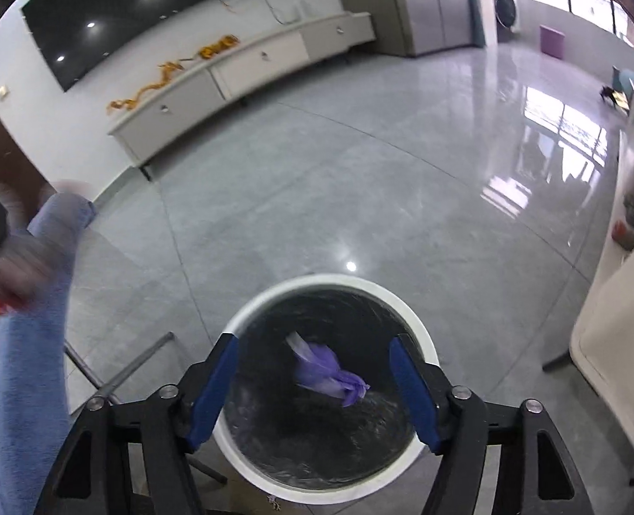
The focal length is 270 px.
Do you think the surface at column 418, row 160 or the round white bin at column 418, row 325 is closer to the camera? the round white bin at column 418, row 325
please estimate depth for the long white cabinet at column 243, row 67 121.4 cm
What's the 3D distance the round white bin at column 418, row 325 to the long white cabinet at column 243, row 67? 159.1 cm
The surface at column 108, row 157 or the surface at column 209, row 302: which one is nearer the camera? the surface at column 209, row 302
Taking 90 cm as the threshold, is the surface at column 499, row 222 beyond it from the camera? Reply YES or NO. NO
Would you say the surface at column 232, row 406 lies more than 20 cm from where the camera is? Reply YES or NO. YES
